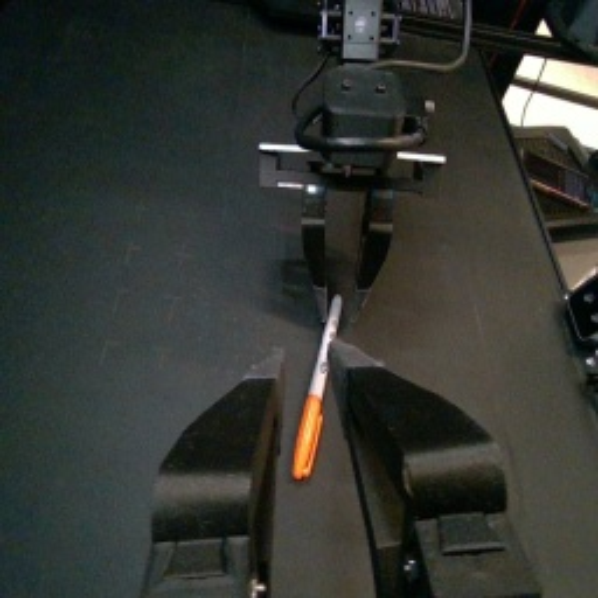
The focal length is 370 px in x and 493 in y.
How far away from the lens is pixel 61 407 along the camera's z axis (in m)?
0.290

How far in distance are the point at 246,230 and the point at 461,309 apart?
232 mm

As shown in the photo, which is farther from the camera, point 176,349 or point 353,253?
point 353,253

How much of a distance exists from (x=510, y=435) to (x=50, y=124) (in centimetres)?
53.9

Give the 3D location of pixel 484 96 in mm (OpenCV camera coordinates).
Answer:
(280, -233, 545)

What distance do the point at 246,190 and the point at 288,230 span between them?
0.061 meters

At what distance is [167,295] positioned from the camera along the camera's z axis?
1.119 feet

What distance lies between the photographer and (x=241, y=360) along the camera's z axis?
12.78 inches

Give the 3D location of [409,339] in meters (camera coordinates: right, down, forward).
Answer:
(0.108, 0.027, 0.356)

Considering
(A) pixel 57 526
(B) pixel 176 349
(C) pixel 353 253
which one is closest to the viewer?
(A) pixel 57 526

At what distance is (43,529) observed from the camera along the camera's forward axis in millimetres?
256

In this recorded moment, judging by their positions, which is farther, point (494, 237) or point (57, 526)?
point (494, 237)

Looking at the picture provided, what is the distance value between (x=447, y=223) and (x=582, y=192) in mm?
603

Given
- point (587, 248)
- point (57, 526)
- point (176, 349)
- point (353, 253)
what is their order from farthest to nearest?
point (587, 248), point (353, 253), point (176, 349), point (57, 526)

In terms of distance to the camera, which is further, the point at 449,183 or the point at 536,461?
the point at 449,183

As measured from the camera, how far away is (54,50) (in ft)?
1.518

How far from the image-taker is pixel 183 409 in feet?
0.987

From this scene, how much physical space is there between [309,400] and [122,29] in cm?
46.6

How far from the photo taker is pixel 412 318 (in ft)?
1.202

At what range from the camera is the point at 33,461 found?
0.272 m

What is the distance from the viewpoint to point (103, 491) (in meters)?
0.270

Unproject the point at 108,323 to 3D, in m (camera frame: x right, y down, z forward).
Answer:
(-0.169, 0.013, 0.323)

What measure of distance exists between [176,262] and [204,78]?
0.737ft
